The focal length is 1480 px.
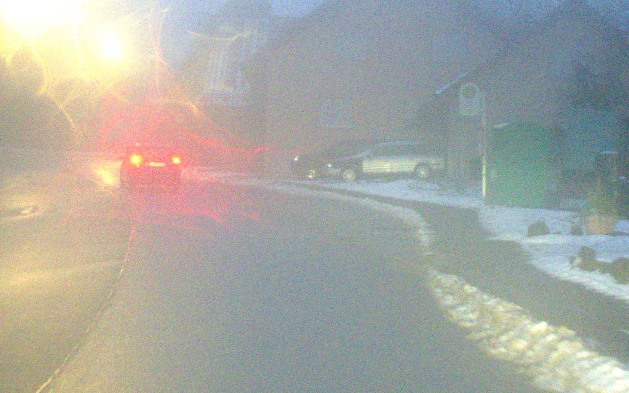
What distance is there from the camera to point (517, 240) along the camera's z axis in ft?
77.1

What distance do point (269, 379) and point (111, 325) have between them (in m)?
3.45

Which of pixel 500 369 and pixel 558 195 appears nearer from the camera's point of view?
pixel 500 369

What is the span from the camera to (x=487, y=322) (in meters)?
13.1

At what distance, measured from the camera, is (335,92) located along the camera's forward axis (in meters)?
59.2

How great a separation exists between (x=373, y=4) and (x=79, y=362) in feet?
163

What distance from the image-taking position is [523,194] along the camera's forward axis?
34.7 meters

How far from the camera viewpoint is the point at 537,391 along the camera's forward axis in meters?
9.69

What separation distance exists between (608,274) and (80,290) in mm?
5845

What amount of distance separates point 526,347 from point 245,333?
2.70 meters

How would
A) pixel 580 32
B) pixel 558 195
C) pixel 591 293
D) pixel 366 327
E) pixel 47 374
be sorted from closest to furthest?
pixel 47 374 → pixel 366 327 → pixel 591 293 → pixel 558 195 → pixel 580 32

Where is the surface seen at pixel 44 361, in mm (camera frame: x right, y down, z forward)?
(-1962, 1188, 10793)

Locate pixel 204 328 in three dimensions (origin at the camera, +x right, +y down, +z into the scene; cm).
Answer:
(-95, 114, 1282)

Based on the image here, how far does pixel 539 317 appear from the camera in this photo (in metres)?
12.5

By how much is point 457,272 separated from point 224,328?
16.7ft

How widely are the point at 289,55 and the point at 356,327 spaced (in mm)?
47033

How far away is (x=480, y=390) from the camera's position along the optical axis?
9614 mm

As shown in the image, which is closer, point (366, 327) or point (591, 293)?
point (366, 327)

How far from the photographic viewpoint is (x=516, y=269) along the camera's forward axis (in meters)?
18.0

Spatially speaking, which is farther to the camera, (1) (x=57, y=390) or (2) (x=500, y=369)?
(2) (x=500, y=369)

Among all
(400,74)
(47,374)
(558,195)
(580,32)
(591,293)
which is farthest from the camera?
(400,74)

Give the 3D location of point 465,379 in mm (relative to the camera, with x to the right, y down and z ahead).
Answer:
(1024, 1227, 10002)

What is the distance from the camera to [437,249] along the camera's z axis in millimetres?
22637
